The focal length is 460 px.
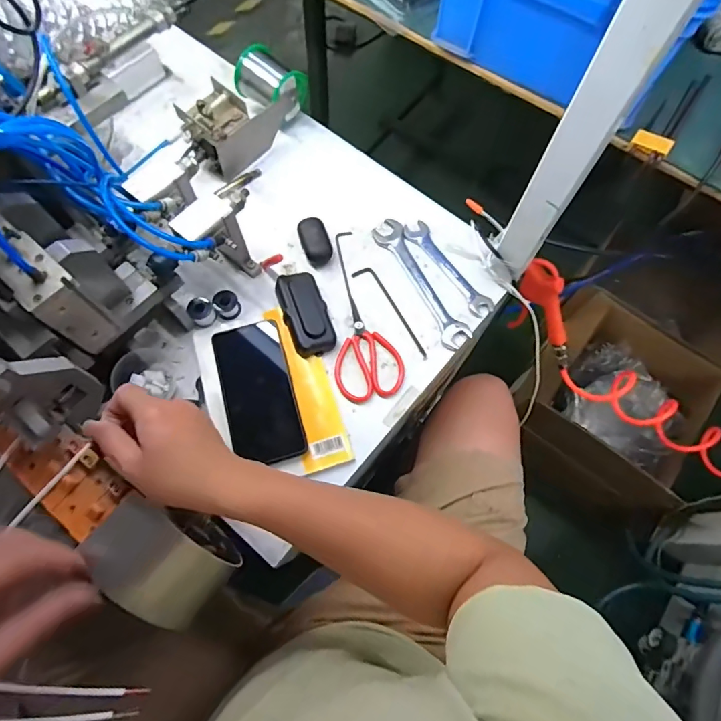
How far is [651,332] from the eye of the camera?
0.945 metres

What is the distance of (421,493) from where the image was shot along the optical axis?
0.618m

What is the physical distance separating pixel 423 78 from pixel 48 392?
1450 millimetres

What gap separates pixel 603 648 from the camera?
0.921 feet

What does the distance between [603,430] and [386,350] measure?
2.136 ft

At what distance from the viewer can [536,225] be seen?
483 millimetres

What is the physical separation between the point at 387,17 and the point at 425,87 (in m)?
0.981

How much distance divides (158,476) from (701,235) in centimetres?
118.8

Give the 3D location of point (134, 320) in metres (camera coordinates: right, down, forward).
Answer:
(-0.234, -0.042, 0.476)

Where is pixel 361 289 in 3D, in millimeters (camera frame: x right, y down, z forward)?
(1, -91, 590)

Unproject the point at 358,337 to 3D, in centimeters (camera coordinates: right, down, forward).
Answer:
(-0.2, -2.8, 56.0)

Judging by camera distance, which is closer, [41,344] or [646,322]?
[41,344]

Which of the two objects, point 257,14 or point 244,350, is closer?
point 244,350

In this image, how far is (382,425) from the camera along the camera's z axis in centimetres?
52.5

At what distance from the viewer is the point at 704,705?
1.922ft

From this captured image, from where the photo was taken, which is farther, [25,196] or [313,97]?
[313,97]

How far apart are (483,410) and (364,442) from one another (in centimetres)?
22.4

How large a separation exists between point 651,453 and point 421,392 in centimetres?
66.5

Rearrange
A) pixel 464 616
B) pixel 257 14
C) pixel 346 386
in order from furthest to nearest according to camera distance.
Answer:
pixel 257 14, pixel 346 386, pixel 464 616

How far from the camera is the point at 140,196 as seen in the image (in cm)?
51.4

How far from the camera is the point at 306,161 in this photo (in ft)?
2.185

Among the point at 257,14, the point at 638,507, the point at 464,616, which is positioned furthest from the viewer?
the point at 257,14

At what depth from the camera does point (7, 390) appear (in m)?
0.328
